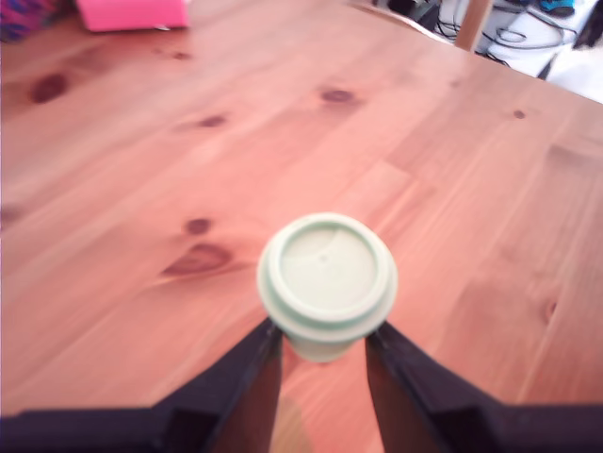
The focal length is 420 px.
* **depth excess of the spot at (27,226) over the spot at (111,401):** 6 centimetres
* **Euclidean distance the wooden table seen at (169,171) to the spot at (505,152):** 25 centimetres
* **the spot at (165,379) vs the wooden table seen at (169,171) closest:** the spot at (165,379)
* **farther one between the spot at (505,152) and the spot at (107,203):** the spot at (505,152)
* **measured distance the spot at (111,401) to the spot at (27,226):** 12 centimetres
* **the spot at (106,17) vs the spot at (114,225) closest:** the spot at (114,225)
